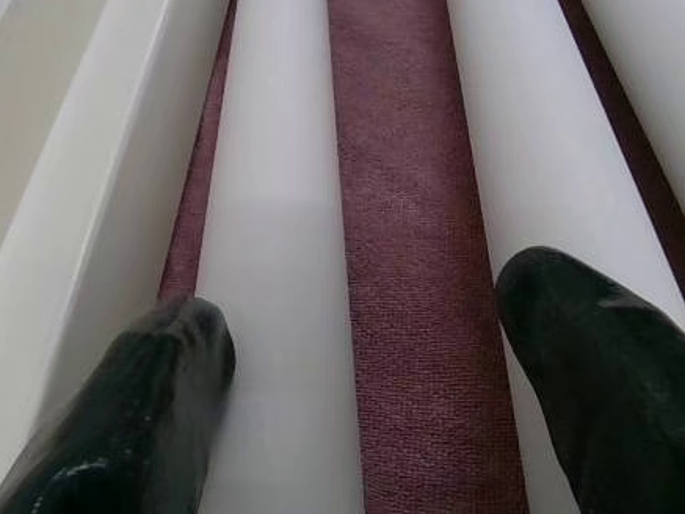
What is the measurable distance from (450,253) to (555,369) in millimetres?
67

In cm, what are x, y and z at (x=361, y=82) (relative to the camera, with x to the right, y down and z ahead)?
(0.6, -5.3, 19.1)

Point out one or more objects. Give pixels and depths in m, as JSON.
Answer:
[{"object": "tabletop", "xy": [416, 245], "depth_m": 0.149}]

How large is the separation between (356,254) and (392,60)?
0.079 meters

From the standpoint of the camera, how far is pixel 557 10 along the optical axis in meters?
0.171

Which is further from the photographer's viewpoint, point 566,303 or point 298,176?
point 298,176

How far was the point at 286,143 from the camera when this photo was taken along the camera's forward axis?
0.142m

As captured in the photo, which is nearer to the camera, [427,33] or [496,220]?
[496,220]

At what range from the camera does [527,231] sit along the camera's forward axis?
0.125 metres

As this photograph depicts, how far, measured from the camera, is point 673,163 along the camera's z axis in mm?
144

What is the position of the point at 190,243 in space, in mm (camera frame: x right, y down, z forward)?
(-36, -3, 150)

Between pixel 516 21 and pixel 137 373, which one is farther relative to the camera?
pixel 516 21

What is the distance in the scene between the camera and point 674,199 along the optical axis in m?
0.150

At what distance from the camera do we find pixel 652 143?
154mm

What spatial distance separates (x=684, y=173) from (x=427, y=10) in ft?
0.354

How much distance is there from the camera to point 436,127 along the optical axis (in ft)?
0.574

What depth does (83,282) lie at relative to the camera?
0.118 meters

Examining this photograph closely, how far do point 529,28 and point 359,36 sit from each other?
0.206 feet
